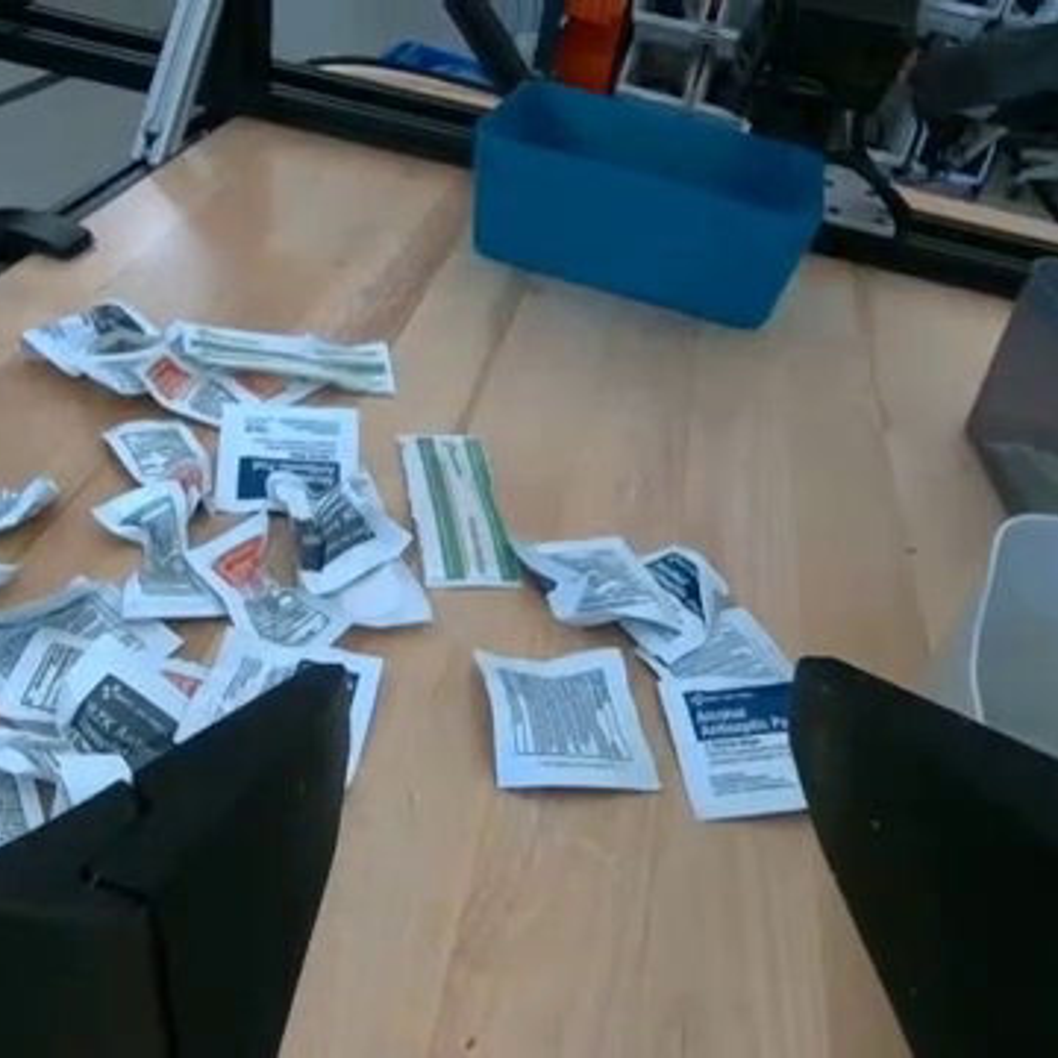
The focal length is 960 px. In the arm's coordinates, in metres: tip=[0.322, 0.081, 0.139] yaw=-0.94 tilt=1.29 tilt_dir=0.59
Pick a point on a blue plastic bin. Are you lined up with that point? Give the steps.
Blue plastic bin: at (642, 204)
Spot straight below the gripper: below the image
Error right in the image ≈ 0.083 m
Error up in the image ≈ 0.410 m
Image right, in the arm's axes = (cos(yaw), sin(yaw)) = (cos(-0.94), sin(-0.94)) = (0.590, -0.808)
Image up, in the arm's axes = (-sin(yaw), cos(yaw)) = (0.808, 0.590)
Move = error right · image right + error up · image up = 0.083 · (0.590, -0.808) + 0.410 · (0.808, 0.590) = (0.380, 0.175) m
Target = tip + move = (0.322, 0.081) + (0.380, 0.175) = (0.702, 0.256) m
Length of the move = √(0.380² + 0.175²) = 0.418 m
Lined up (within 0.02 m)? 0.418 ≥ 0.02, so no
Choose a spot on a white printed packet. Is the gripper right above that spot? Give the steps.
White printed packet: at (727, 715)
Spot straight below the gripper: below the image
Error right in the image ≈ 0.085 m
Error up in the image ≈ 0.126 m
Image right, in the arm's axes = (cos(yaw), sin(yaw)) = (cos(-0.94), sin(-0.94)) = (0.590, -0.808)
Image up, in the arm's axes = (-sin(yaw), cos(yaw)) = (0.808, 0.590)
Move = error right · image right + error up · image up = 0.085 · (0.590, -0.808) + 0.126 · (0.808, 0.590) = (0.152, 0.006) m
Target = tip + move = (0.322, 0.081) + (0.152, 0.006) = (0.474, 0.087) m
Length of the move = √(0.152² + 0.006²) = 0.152 m
Lined up (within 0.02 m)? 0.152 ≥ 0.02, so no
